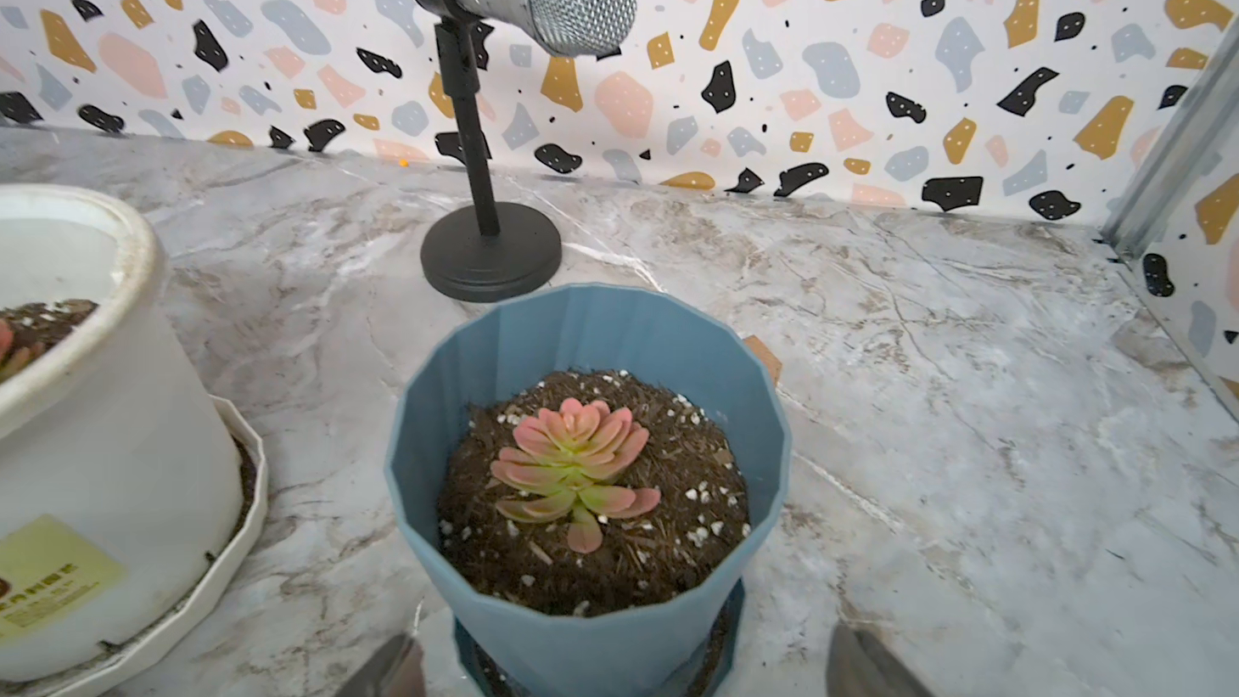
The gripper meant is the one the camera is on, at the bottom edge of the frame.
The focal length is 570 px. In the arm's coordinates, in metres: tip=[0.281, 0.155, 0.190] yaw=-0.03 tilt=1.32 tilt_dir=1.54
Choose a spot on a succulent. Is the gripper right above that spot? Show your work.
Succulent: pixel (577, 474)
Where the gripper would land: below the picture
Offset right in the picture ≈ -0.022 m
Offset up in the picture ≈ 0.093 m
Picture right, in the arm's axes = (cos(yaw), sin(yaw)) = (cos(-0.03), sin(-0.03)) = (1.000, -0.030)
Picture up, in the arm's axes = (-sin(yaw), cos(yaw)) = (0.030, 1.000)
Move = offset right × picture right + offset up × picture up = -0.022 × (1.000, -0.030) + 0.093 × (0.030, 1.000) = (-0.019, 0.094) m
Target = tip + move = (0.281, 0.155) + (-0.019, 0.094) = (0.262, 0.249) m
Length of the move = √((-0.019)² + 0.094²) = 0.096 m
Lined up (within 0.02 m)? 0.096 ≥ 0.02, so no
